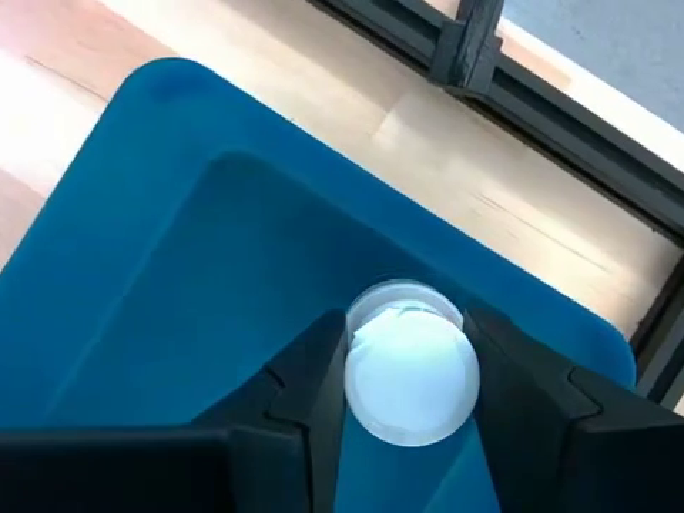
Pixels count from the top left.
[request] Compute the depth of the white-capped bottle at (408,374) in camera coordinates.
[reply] About 9.1 cm.
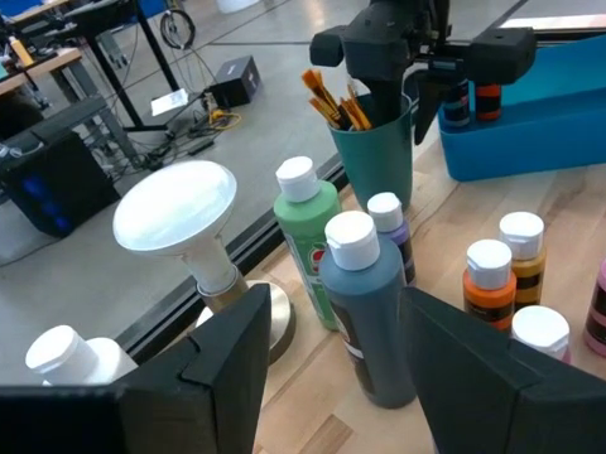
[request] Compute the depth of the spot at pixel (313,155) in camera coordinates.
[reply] About 234.5 cm.
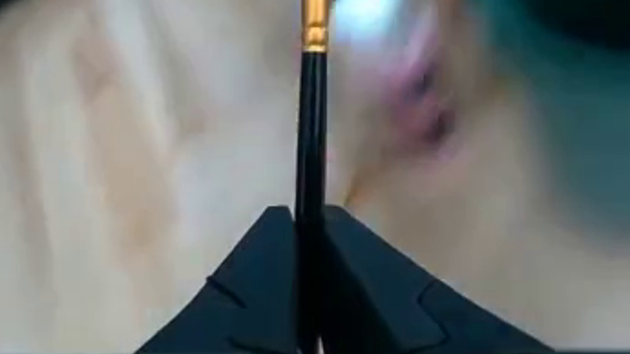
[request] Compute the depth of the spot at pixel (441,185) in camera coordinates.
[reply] About 27.8 cm.
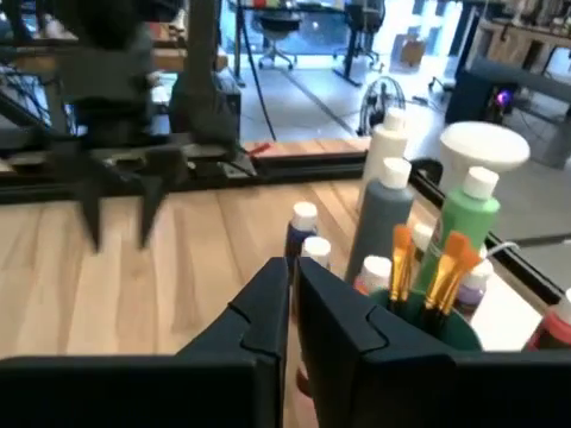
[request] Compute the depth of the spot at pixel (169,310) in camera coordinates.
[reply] About 41.0 cm.
